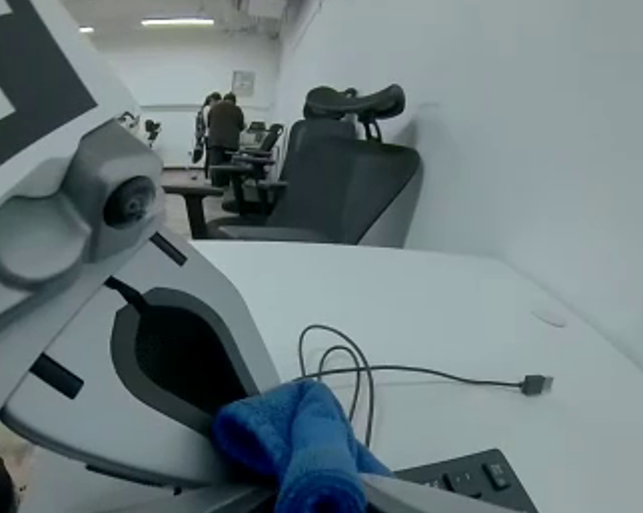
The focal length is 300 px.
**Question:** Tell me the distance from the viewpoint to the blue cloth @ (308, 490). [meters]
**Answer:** Its depth is about 0.066 meters.

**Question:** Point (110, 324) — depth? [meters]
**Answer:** Estimated at 0.082 meters.

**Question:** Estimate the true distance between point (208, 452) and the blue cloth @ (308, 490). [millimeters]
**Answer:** It comes to 39 millimeters.

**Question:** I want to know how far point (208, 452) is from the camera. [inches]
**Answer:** 3.3 inches or so.

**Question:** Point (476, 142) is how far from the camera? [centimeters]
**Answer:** About 65.0 centimeters from the camera.

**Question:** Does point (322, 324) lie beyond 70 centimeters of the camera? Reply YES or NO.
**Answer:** NO

